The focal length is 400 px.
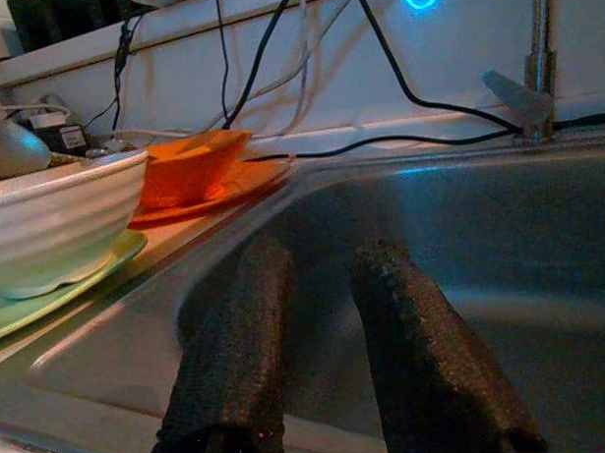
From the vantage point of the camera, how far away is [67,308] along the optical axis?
0.235 metres

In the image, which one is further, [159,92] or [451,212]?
[159,92]

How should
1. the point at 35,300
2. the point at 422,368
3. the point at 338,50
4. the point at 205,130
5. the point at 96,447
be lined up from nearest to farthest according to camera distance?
the point at 422,368, the point at 96,447, the point at 35,300, the point at 338,50, the point at 205,130

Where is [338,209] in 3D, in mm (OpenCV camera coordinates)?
(41, -19, 448)

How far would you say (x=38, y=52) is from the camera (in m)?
0.702

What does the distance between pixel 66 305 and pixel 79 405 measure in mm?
98

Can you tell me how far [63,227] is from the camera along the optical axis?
8.64 inches

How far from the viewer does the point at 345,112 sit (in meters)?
0.551

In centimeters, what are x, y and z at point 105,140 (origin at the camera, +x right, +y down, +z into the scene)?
(-36.6, -16.1, 72.7)

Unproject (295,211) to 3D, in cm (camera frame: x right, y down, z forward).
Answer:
(-0.7, -1.5, 41.2)

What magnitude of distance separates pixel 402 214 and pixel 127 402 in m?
0.365

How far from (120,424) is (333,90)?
491 millimetres

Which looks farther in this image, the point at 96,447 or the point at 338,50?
the point at 338,50

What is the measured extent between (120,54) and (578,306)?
71.1 centimetres

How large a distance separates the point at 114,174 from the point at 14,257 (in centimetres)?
7.0

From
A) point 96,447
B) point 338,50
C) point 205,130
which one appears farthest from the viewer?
point 205,130

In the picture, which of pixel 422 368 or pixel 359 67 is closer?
pixel 422 368

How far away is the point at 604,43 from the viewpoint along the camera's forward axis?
1.373 feet

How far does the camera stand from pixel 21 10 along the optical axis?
2.497 ft

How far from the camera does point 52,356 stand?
0.196 m

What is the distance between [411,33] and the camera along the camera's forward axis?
47.8 cm

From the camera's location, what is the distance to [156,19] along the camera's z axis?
0.575 metres
